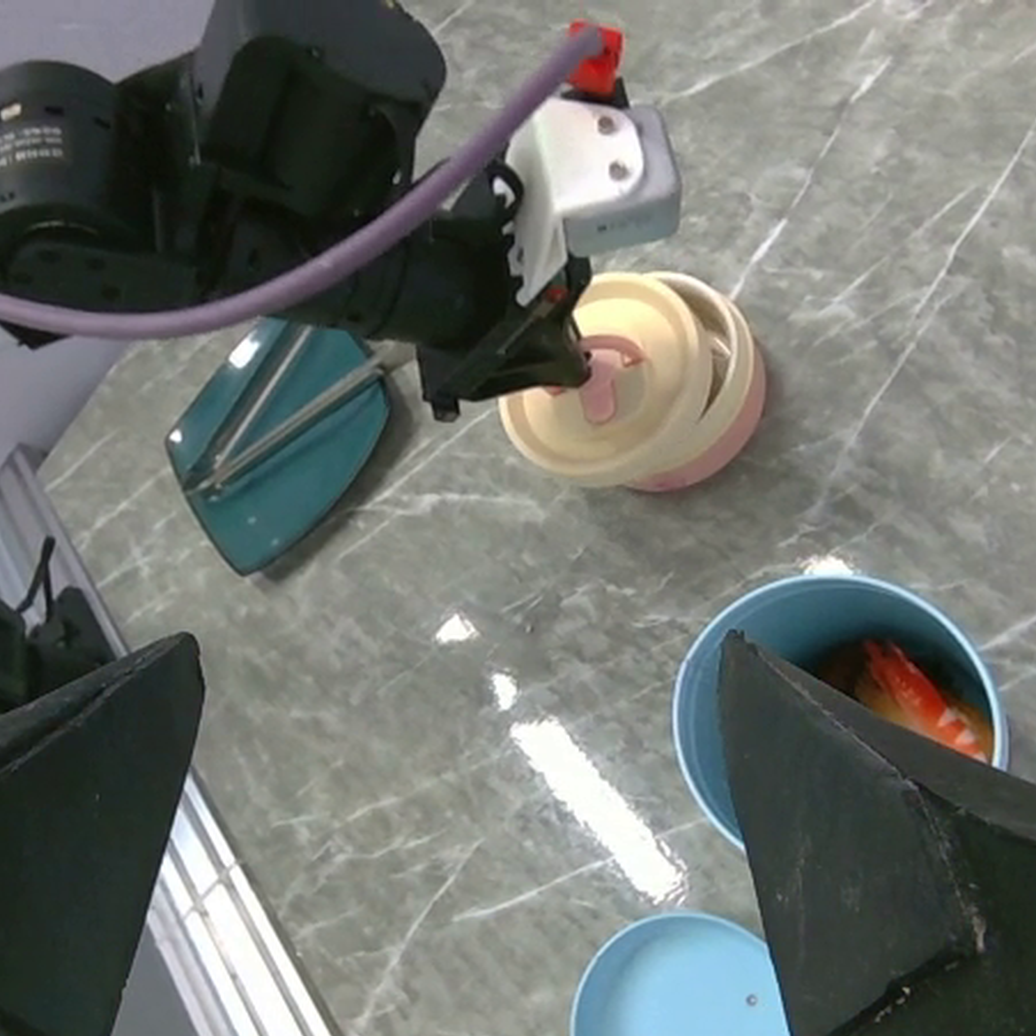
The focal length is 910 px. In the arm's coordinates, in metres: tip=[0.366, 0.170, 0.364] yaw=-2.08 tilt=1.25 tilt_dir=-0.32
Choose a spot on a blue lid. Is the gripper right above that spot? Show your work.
Blue lid: at (676, 1016)
Spot straight below the gripper: (840, 787)
Error right in the picture ≈ -0.084 m
Error up in the picture ≈ -0.105 m
Picture right, in the arm's axes = (cos(yaw), sin(yaw)) = (cos(-2.08), sin(-2.08)) = (-0.487, -0.873)
Picture up, in the arm's axes = (-sin(yaw), cos(yaw)) = (0.873, -0.487)
Move = error right · picture right + error up · picture up = -0.084 · (-0.487, -0.873) + (-0.105) · (0.873, -0.487) = (-0.051, 0.124) m
New position = tip + move = (0.366, 0.170) + (-0.051, 0.124) = (0.315, 0.294) m
Length of the move = √((-0.051)² + 0.124²) = 0.134 m
Lined up (within 0.02 m)? 0.134 ≥ 0.02, so no
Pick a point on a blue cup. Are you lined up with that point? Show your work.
Blue cup: at (802, 619)
Spot straight below the gripper: (840, 787)
Error right in the picture ≈ 0.011 m (as if seen from straight overhead; perspective puts the point's pixel left of the landing spot)
Error up in the picture ≈ 0.059 m
Picture right, in the arm's axes = (cos(yaw), sin(yaw)) = (cos(-2.08), sin(-2.08)) = (-0.487, -0.873)
Picture up, in the arm's axes = (-sin(yaw), cos(yaw)) = (0.873, -0.487)
Move = error right · picture right + error up · picture up = 0.011 · (-0.487, -0.873) + 0.059 · (0.873, -0.487) = (0.046, -0.038) m
New position = tip + move = (0.366, 0.170) + (0.046, -0.038) = (0.412, 0.132) m
Length of the move = √(0.046² + (-0.038)²) = 0.060 m
Lined up (within 0.02 m)? 0.060 ≥ 0.02, so no
